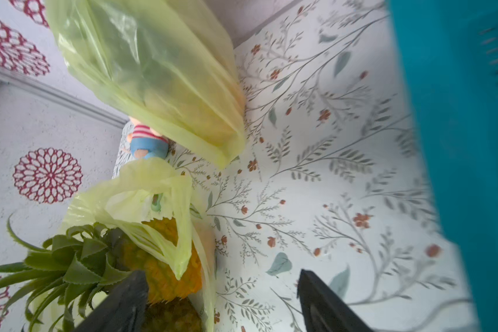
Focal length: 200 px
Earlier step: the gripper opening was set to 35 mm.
**find the forward offset of the point at <163, 272> from the fingertips along the gripper's axis
Tell me briefly.**
About 8.6 cm along the axis.

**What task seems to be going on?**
Possibly bagging or unbagging fruit

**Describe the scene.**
A white surface printed with leafy branches and small reddish flowers holds thin yellowish plastic bags. One open bag has a pineapple with a green leafy crown sticking out, and another bag sits further back near a small striped item. A blurry teal object fills the right side, and dark gripper fingers show at the bottom.

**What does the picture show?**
A gripper's view of pineapple in a thin yellowish plastic bag on a floral-patterned surface, with another bag behind it and a teal object at the right.

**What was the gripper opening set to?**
35 mm

